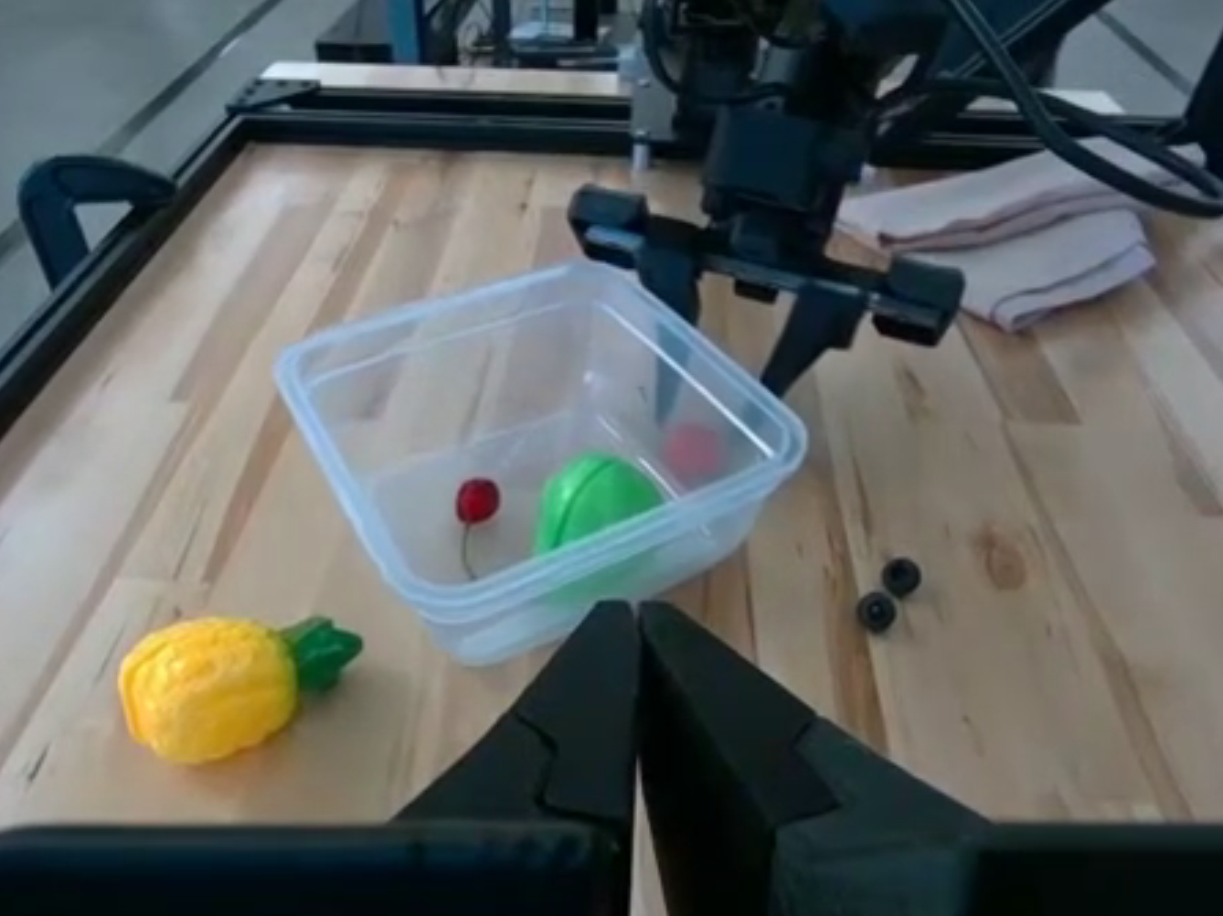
Weighing the yellow fruit against the tiny red cherry at [481, 495] for camera distance, the nearer is the yellow fruit.
